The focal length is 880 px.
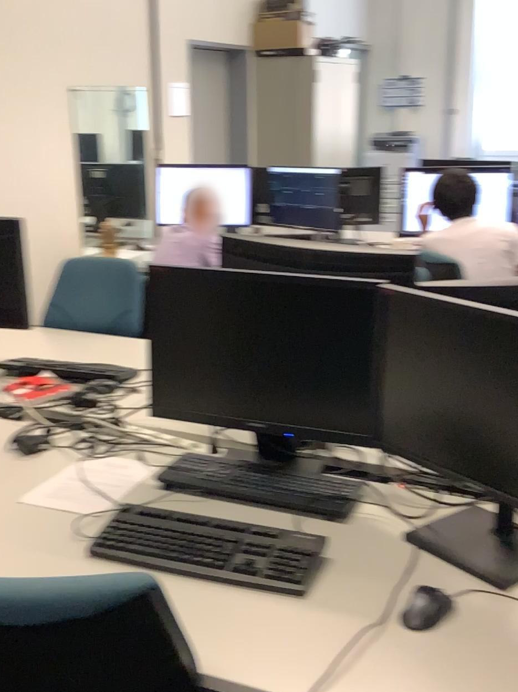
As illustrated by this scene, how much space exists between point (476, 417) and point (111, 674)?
2.82 feet

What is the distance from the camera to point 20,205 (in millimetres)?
4467

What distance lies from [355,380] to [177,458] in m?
0.51

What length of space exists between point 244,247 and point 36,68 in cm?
259

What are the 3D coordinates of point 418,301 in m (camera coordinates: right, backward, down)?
(0.32, -1.81, -0.09)

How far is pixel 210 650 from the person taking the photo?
4.70ft

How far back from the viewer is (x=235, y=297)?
78.9 inches

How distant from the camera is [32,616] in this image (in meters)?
1.15

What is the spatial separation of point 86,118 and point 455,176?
79.9 inches

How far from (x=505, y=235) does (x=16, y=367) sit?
92.5 inches

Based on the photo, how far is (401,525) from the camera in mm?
1869

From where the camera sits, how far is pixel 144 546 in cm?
174

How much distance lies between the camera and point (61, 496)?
2002 mm

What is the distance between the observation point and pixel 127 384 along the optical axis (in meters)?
2.79

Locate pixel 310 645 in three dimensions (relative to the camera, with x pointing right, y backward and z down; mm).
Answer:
(84, -1451, 492)

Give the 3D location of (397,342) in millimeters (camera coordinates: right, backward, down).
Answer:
(291, -1864, -7)

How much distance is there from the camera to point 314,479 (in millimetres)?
2071
